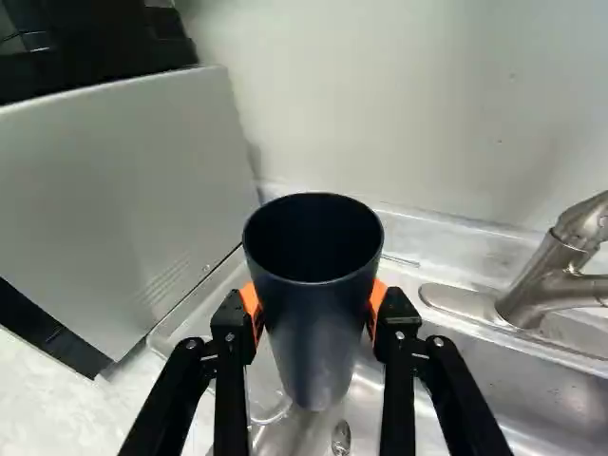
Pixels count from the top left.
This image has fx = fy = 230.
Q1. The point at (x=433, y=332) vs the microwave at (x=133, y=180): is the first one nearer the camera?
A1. no

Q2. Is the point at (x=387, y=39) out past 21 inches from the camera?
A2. no

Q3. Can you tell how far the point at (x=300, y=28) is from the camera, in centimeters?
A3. The point at (x=300, y=28) sits about 33.1 centimeters away.

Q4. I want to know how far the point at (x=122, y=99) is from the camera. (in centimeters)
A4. Maybe 23.5 centimeters.

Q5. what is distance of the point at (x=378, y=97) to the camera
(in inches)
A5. Roughly 13.4 inches.

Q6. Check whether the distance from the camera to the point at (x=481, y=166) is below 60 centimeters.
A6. yes

